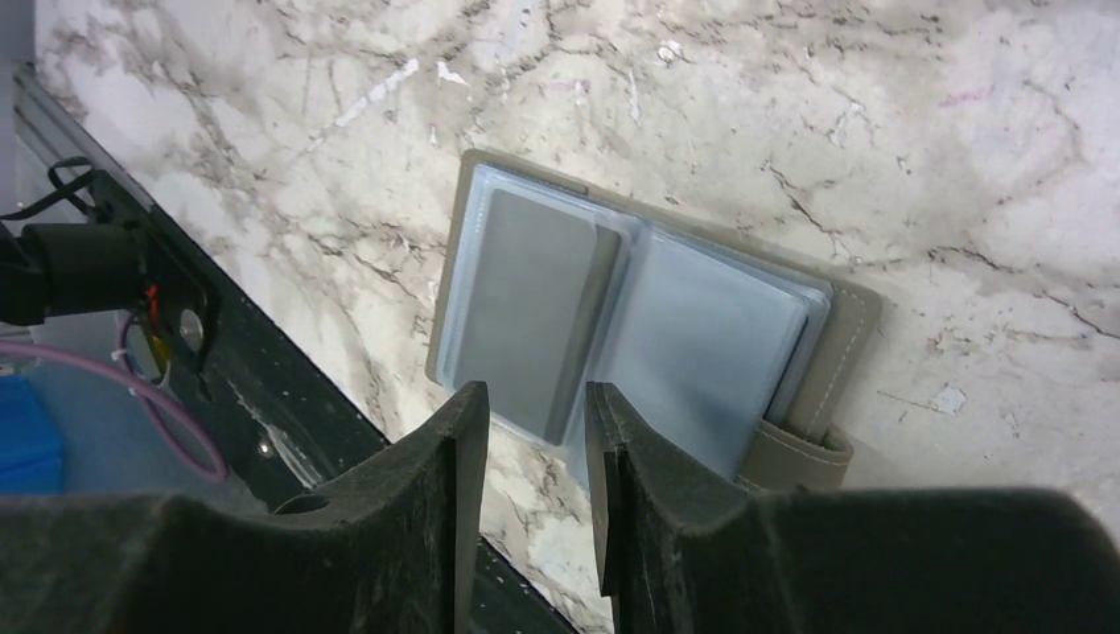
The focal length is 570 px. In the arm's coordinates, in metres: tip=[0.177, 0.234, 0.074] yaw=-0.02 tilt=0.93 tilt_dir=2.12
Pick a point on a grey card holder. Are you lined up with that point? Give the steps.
Grey card holder: pixel (596, 291)
Where the gripper would land if lowered straight down: (625, 360)
Error right in the image: about -0.014 m
Error up in the image: about 0.022 m
Image right, in the arm's axes = (cos(yaw), sin(yaw)) = (cos(-0.02), sin(-0.02)) = (1.000, -0.020)
Image up, in the arm's axes = (-sin(yaw), cos(yaw)) = (0.020, 1.000)
Move = error right * image right + error up * image up = -0.014 * (1.000, -0.020) + 0.022 * (0.020, 1.000) = (-0.014, 0.022) m
Goal = tip + move = (0.177, 0.234) + (-0.014, 0.022) = (0.163, 0.256) m
Distance to move = sqrt((-0.014)^2 + 0.022^2) = 0.026 m
Lined up (within 0.02 m)? 0.026 >= 0.02, so no
